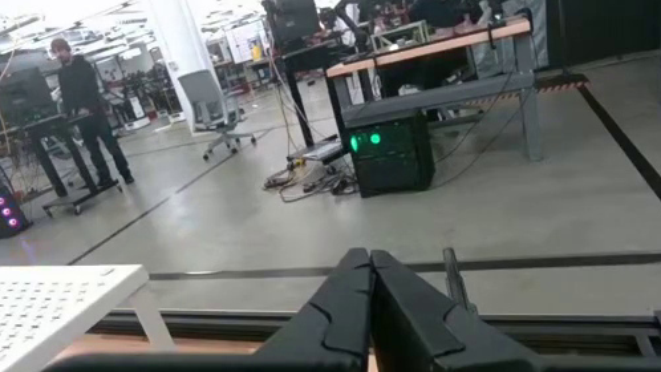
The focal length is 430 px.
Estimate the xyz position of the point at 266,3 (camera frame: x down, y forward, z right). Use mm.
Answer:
(-1438, 3388, -508)

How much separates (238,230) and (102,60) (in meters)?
3.855

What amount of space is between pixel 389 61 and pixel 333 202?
1.020m

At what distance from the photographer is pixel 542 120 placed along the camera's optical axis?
139.49 inches

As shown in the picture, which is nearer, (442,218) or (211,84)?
(442,218)

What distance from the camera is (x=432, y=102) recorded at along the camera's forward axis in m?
2.827

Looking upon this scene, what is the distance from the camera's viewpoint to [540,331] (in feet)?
0.961

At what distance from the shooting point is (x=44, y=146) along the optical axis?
14.851 ft

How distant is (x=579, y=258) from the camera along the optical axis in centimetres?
177.7

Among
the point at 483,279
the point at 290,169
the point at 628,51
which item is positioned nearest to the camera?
the point at 483,279

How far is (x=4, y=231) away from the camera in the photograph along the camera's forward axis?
4.345m

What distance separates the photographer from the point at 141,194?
4.569m

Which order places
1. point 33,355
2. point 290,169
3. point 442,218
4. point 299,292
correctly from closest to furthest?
1. point 33,355
2. point 299,292
3. point 442,218
4. point 290,169

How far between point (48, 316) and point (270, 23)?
135.66 inches

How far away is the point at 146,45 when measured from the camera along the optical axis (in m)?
5.570

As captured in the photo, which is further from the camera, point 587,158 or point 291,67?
point 291,67

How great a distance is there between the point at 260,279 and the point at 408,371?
2.259m

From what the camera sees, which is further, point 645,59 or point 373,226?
point 645,59

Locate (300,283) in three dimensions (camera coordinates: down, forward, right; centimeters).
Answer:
(47.8, 209.4, -14.6)

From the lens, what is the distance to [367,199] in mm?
2956

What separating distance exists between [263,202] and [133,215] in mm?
1406

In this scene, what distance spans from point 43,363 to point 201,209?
11.625 ft

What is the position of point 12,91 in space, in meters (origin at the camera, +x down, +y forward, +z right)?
(-0.946, 4.237, -3.170)
